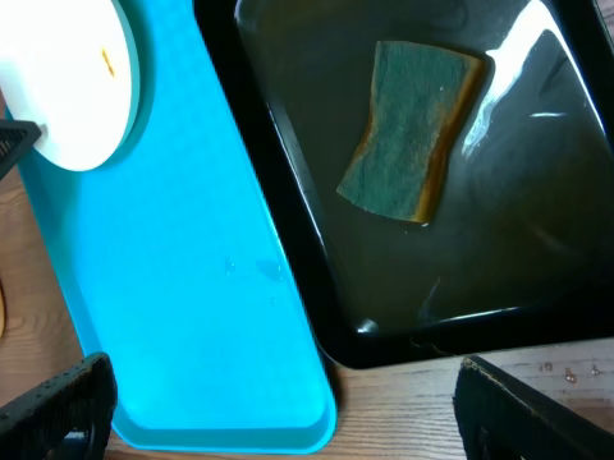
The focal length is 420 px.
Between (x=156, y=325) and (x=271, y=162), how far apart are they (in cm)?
22.0

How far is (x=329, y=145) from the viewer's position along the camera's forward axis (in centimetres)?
27.6

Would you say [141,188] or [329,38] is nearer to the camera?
[329,38]

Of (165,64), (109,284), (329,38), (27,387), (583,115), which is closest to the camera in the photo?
(583,115)

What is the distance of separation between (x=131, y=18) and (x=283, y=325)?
0.941 feet

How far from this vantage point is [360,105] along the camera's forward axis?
26.2 centimetres

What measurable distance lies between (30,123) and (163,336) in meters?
0.242

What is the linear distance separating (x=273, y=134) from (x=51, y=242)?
1.025 ft

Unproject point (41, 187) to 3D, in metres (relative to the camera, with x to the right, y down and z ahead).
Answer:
(-0.299, -0.048, 0.448)

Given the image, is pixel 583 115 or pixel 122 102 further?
pixel 122 102

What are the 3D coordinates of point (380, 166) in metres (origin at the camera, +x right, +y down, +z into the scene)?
(0.041, -0.036, 0.238)

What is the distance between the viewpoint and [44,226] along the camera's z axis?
0.444m

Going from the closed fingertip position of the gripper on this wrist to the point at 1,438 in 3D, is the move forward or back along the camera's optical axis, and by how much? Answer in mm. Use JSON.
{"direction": "back", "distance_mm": 38}

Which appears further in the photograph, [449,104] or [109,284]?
[109,284]

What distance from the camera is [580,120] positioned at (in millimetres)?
213

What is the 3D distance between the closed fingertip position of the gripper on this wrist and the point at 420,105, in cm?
17.6

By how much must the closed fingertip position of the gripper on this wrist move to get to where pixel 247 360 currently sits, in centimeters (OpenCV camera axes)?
(-4.5, 7.7, 25.5)

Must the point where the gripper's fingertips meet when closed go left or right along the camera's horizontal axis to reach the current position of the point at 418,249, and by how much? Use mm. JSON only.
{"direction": "right", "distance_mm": 75}

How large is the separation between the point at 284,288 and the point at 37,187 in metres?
0.326

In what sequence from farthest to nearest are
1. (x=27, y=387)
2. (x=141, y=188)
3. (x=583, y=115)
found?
(x=27, y=387)
(x=141, y=188)
(x=583, y=115)

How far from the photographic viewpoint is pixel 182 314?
1.241 ft

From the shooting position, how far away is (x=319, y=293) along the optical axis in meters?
0.286

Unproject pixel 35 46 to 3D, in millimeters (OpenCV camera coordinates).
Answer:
(-262, -177, 380)

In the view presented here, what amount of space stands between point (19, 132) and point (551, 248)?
437 millimetres

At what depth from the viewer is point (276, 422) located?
347mm

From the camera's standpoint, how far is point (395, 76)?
0.226 meters

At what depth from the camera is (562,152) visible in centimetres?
21.9
